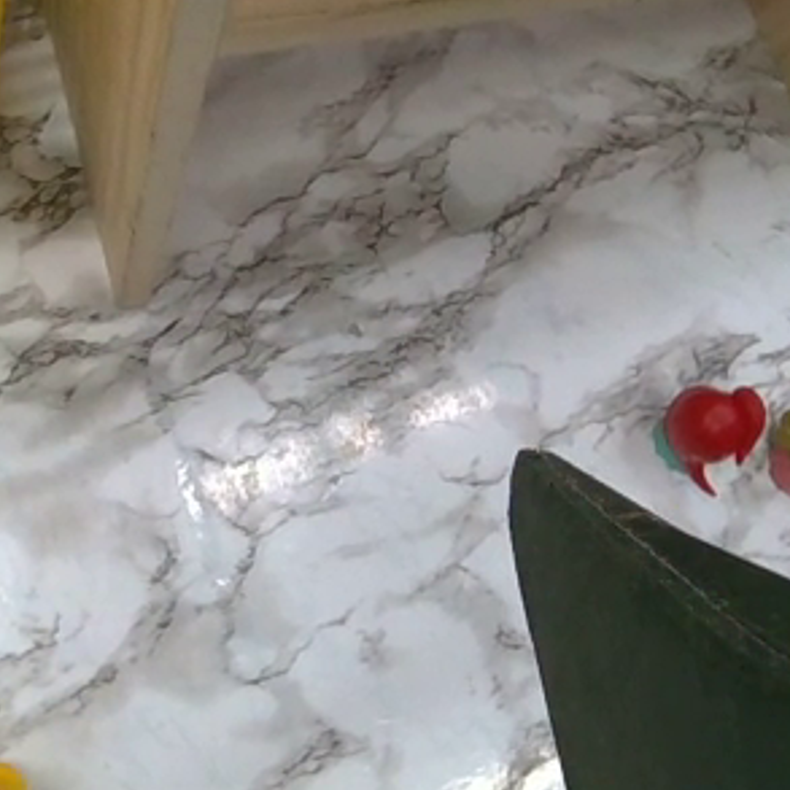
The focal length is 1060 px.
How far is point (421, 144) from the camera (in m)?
0.524
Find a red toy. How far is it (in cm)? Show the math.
Location: (713, 424)
Opposite edges: (679, 469), (740, 390)
Size in the image = sqrt((740 - 679)^2 + (469 - 390)^2) = 100 px
True size: about 4.5 cm
Depth = focal length * true size / size in the image = 1060 * 4.5 / 100 = 47.7 cm
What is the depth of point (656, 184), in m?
0.543
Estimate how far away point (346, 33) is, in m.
0.290
